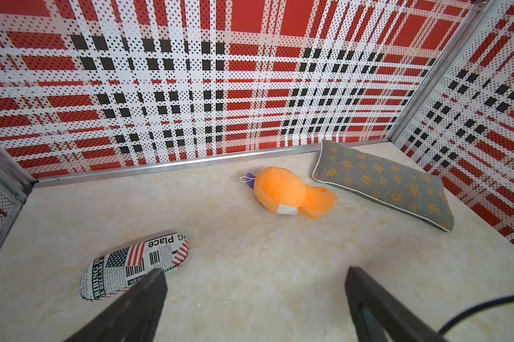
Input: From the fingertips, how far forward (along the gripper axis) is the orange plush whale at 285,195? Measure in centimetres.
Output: 28.1
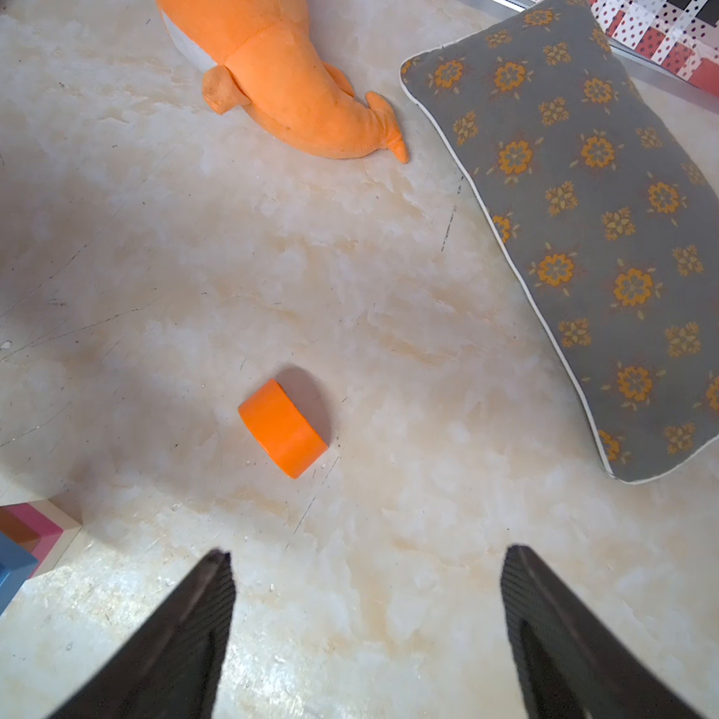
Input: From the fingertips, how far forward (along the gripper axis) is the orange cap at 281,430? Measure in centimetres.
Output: 15.2
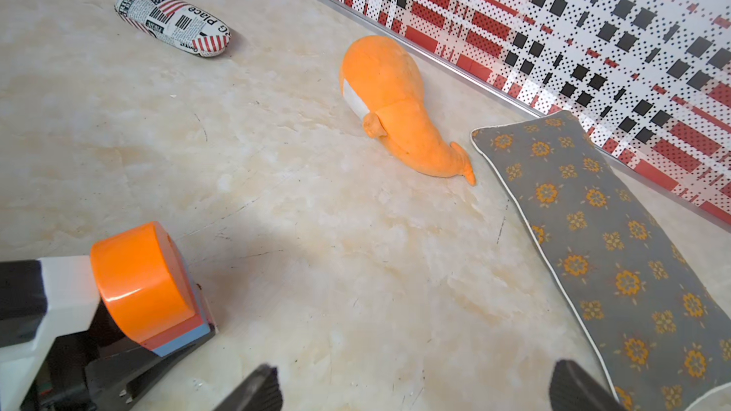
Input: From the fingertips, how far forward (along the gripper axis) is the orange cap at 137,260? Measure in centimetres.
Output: 9.3
